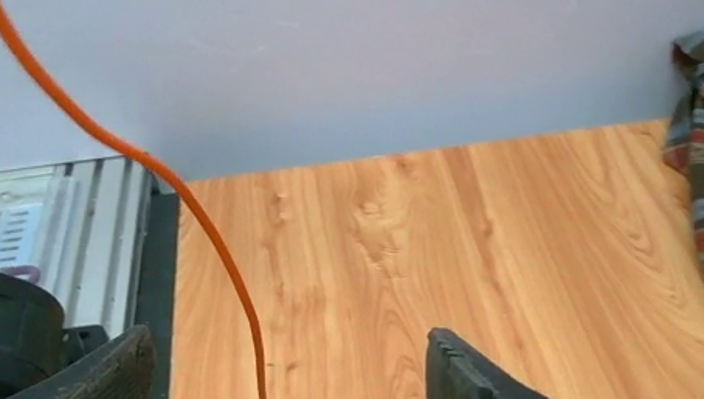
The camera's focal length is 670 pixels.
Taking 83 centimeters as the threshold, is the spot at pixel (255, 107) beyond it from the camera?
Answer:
nope
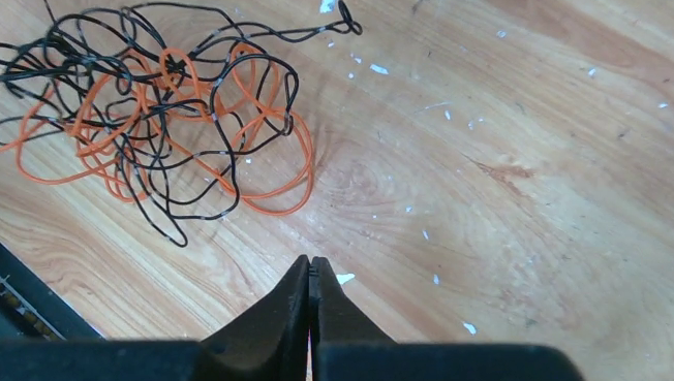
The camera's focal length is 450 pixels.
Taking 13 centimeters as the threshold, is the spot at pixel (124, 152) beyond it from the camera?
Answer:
yep
